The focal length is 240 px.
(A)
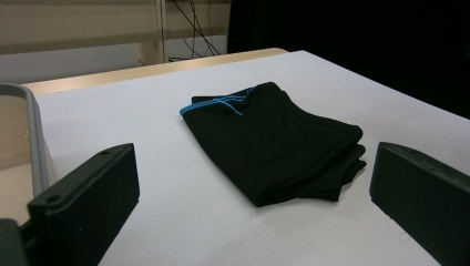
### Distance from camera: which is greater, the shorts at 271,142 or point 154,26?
point 154,26

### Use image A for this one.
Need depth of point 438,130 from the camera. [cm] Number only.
42.7

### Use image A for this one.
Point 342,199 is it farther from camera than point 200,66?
no

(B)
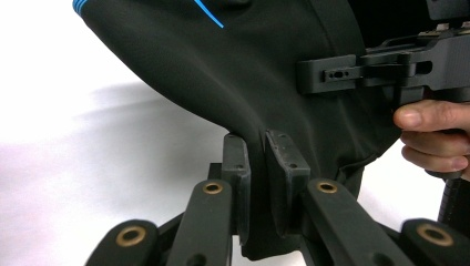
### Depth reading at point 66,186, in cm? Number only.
17.8

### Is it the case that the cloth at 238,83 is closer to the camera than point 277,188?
no

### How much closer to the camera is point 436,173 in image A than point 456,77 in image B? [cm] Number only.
7.1

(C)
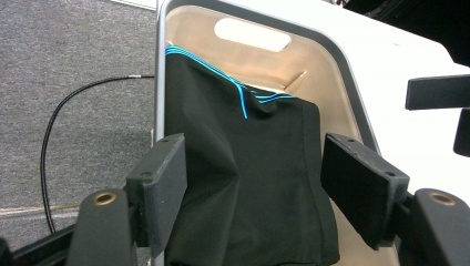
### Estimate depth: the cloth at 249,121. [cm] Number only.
23.9

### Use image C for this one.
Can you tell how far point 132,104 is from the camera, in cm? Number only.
91.8

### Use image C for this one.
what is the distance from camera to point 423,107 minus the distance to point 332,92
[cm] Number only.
-8.0

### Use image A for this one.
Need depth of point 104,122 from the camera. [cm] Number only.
33.3

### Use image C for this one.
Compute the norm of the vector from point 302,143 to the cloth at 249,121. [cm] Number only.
5.9

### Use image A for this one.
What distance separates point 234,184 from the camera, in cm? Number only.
27.1

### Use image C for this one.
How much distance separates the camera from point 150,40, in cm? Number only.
105.8

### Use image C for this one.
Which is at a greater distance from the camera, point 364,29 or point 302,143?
point 364,29

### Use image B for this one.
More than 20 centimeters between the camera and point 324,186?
no

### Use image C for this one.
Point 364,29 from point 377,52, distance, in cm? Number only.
9.2

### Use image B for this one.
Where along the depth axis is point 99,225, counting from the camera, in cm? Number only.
17.8

